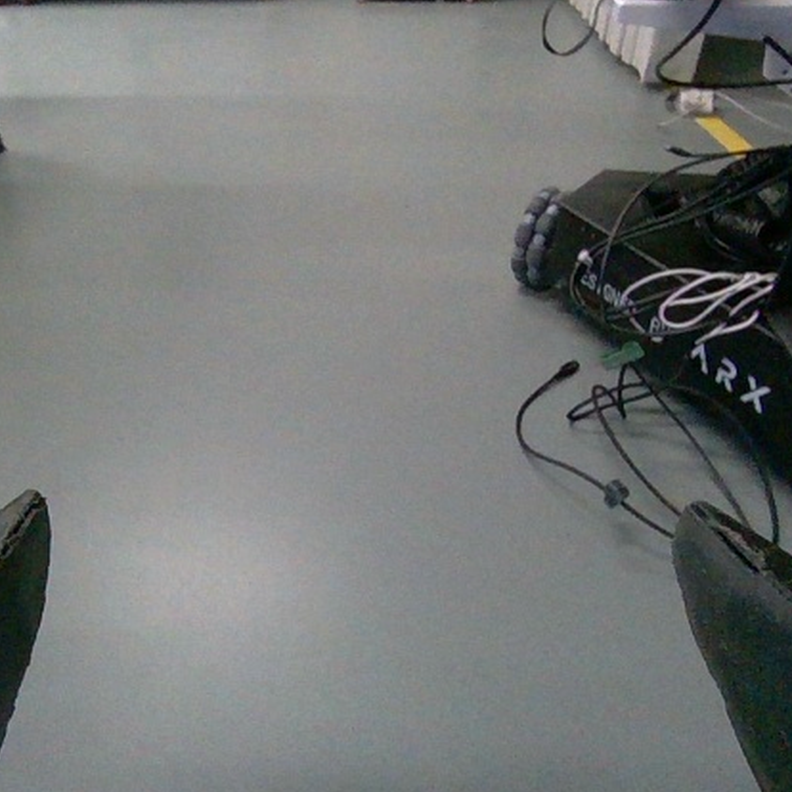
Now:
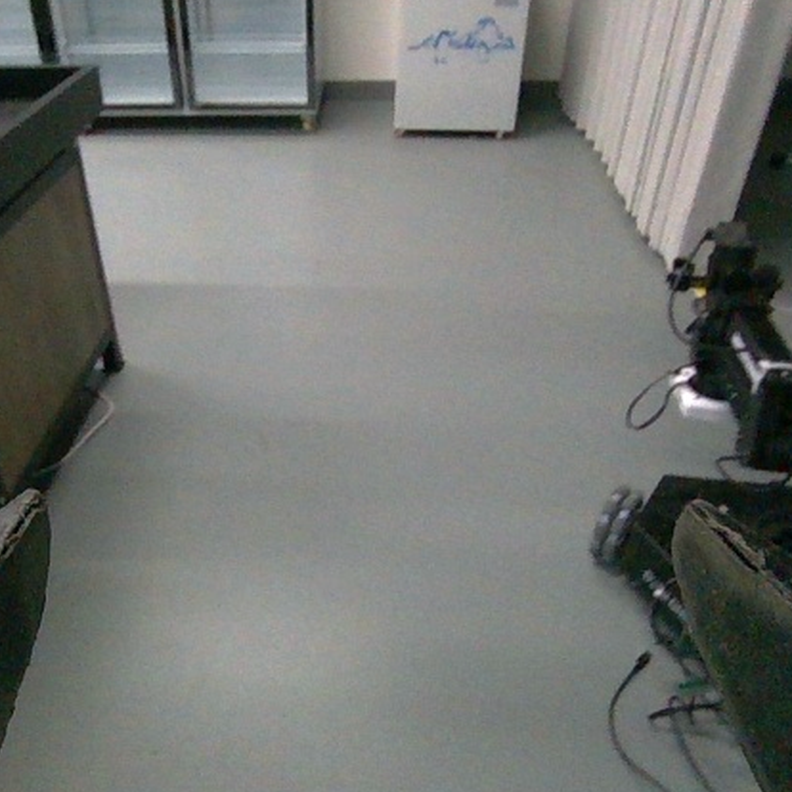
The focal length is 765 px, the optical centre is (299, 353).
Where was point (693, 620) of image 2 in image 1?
on the gripper
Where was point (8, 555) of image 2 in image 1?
on the gripper
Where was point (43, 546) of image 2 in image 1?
on the gripper
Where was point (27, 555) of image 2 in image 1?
on the gripper
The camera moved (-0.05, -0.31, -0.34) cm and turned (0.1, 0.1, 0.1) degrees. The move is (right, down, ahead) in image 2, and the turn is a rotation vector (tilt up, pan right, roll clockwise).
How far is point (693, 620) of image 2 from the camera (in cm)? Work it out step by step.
Same point in image 1: it moves with the camera, so can't triangulate
Depth ≈ 9.7 cm
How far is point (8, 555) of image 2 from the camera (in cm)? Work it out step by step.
Same point in image 1: it moves with the camera, so can't triangulate
Depth ≈ 8.6 cm
